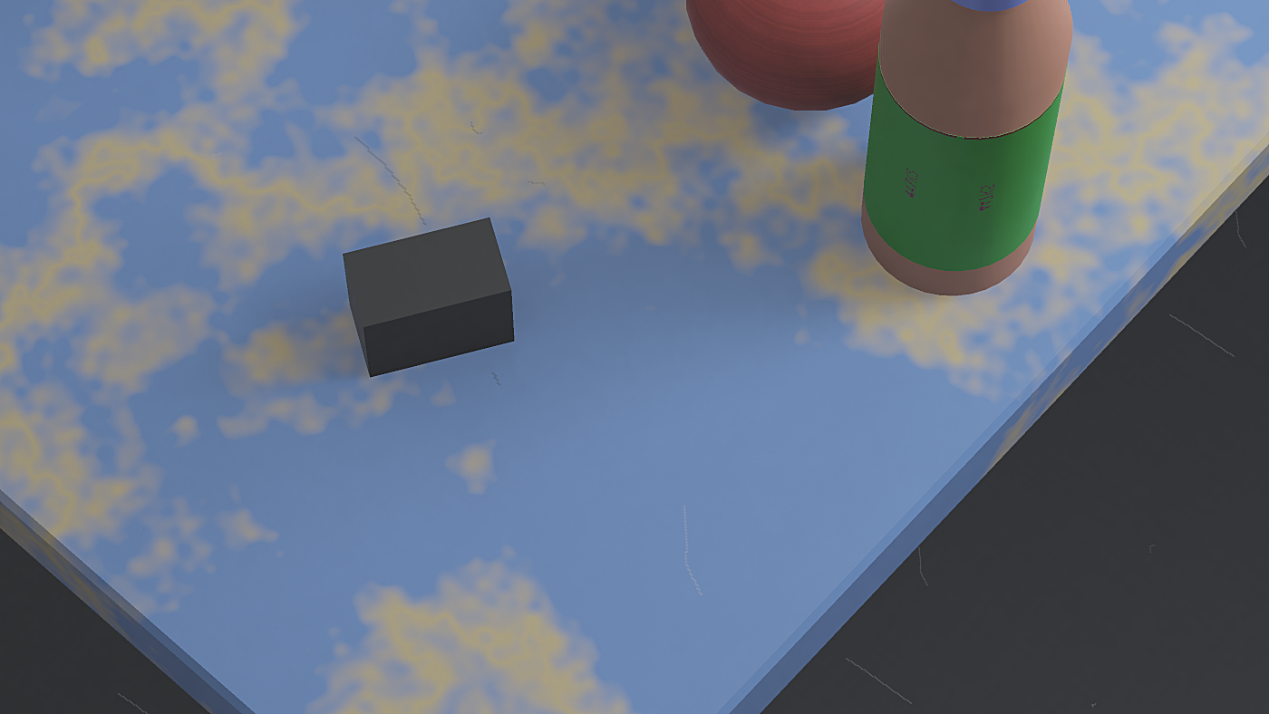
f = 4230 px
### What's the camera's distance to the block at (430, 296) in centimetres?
109.3 cm.

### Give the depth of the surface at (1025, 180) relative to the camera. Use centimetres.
107.9 cm.

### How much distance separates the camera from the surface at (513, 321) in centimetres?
112.4 cm.

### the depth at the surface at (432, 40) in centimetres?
116.0 cm.

